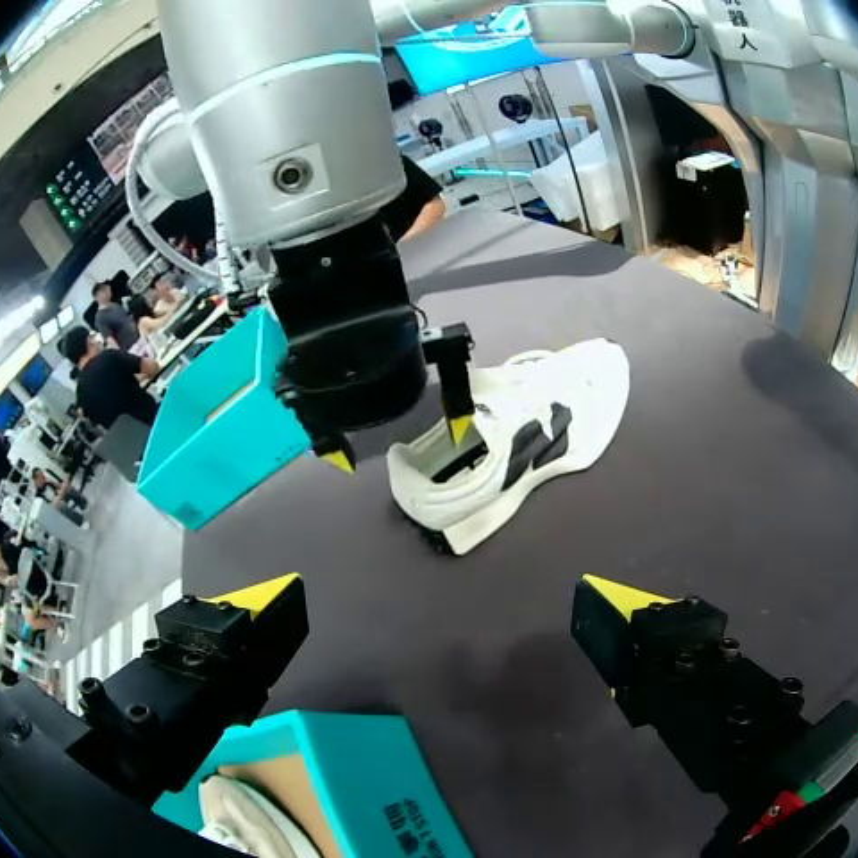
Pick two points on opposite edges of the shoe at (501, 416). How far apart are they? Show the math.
True size ≈ 12.7 cm
Edges: (472, 373), (546, 480)
Apparent size = √((546 − 472)² + (480 − 373)²) = 130 px
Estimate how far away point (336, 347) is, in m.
0.175
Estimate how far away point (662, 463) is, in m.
0.333
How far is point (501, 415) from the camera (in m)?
0.317
